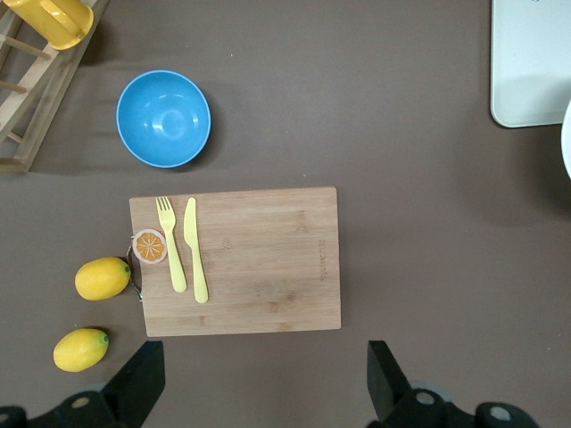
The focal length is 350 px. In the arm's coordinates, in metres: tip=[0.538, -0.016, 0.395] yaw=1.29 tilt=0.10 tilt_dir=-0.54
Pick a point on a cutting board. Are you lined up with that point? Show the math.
Cutting board: at (268, 241)
Going straight down, the gripper lands at: (288, 210)
Gap right in the picture ≈ -0.032 m
Gap up in the picture ≈ -0.049 m
Picture right, in the arm's axes = (cos(yaw), sin(yaw)) = (cos(1.29), sin(1.29)) = (0.277, 0.961)
Picture up, in the arm's axes = (-sin(yaw), cos(yaw)) = (-0.961, 0.277)
Move = gap right × picture right + gap up × picture up = -0.032 × (0.277, 0.961) + (-0.049) × (-0.961, 0.277) = (0.038, -0.044) m
New position = tip + move = (0.538, -0.016) + (0.038, -0.044) = (0.576, -0.060) m
Distance to move = √(0.038² + (-0.044)²) = 0.058 m
Lined up (within 0.02 m)? 0.058 ≥ 0.02, so no
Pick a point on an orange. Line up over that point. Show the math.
Orange: at (149, 244)
Going straight down, the gripper lands at: (288, 210)
Gap right in the picture ≈ -0.225 m
Gap up in the picture ≈ -0.051 m
Picture right, in the arm's axes = (cos(yaw), sin(yaw)) = (cos(1.29), sin(1.29)) = (0.277, 0.961)
Picture up, in the arm's axes = (-sin(yaw), cos(yaw)) = (-0.961, 0.277)
Move = gap right × picture right + gap up × picture up = -0.225 × (0.277, 0.961) + (-0.051) × (-0.961, 0.277) = (-0.013, -0.230) m
New position = tip + move = (0.538, -0.016) + (-0.013, -0.230) = (0.525, -0.246) m
Distance to move = √((-0.013)² + (-0.230)²) = 0.230 m
Already lined up (within 0.02 m)? 0.230 ≥ 0.02, so no
